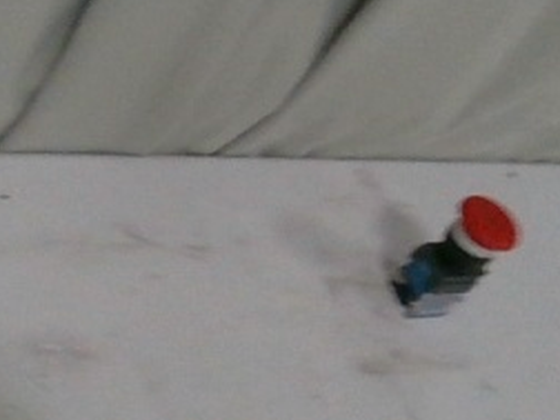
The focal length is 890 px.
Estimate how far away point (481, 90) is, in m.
0.533
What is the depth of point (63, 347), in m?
0.415
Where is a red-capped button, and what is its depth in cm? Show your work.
Location: (490, 225)
Edge pixels: (460, 206), (516, 243)
Size in the image = √((516 − 460)² + (243 − 206)²) = 67 px
Actual size ≈ 3.6 cm
Distance = focal length × actual size ÷ size in the image = 890 × 3.6 ÷ 67 = 47.8 cm
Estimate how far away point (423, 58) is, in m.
0.482
